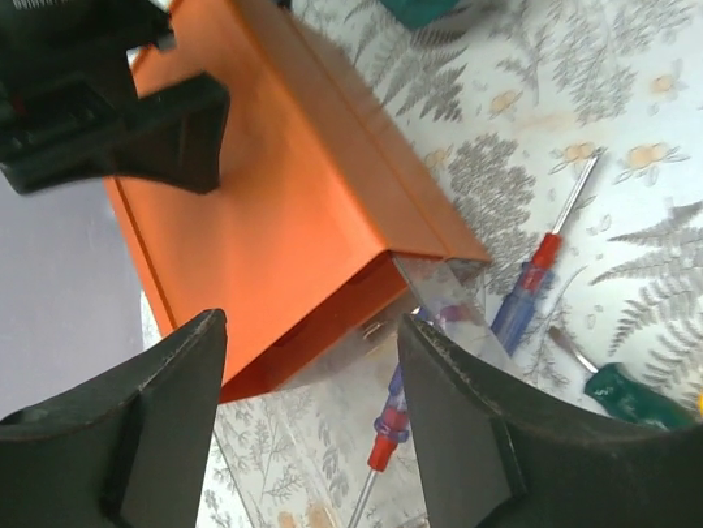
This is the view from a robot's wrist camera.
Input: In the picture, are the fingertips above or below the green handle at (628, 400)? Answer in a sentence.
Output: In the picture, the fingertips are above the green handle at (628, 400).
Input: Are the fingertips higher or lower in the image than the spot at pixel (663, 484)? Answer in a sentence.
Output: The fingertips are higher in the image.
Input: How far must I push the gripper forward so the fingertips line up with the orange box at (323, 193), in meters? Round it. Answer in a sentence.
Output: Ignoring sideways offset, the orange box at (323, 193) is ahead of the fingertips along the gripper's axis by 0.10 m.
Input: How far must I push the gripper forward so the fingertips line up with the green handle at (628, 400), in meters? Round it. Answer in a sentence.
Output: Ignoring sideways offset, the green handle at (628, 400) is ahead of the fingertips along the gripper's axis by 0.04 m.
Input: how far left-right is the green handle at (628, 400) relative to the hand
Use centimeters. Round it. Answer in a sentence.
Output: The side offset from the fingertips to the green handle at (628, 400) works out to 17 cm right.
